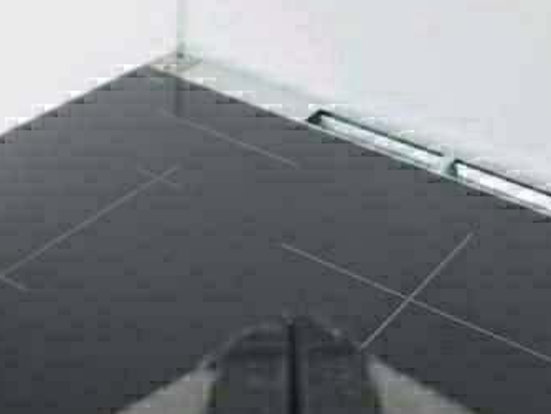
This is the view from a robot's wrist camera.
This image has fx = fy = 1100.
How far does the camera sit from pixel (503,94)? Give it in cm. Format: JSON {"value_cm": 95.5}
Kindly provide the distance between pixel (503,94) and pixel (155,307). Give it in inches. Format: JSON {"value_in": 14.6}
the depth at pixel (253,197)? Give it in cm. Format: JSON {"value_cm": 91.5}
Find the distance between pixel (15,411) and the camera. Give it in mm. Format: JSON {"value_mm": 676}
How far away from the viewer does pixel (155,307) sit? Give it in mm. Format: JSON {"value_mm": 782}
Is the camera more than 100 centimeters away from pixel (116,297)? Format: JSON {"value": false}
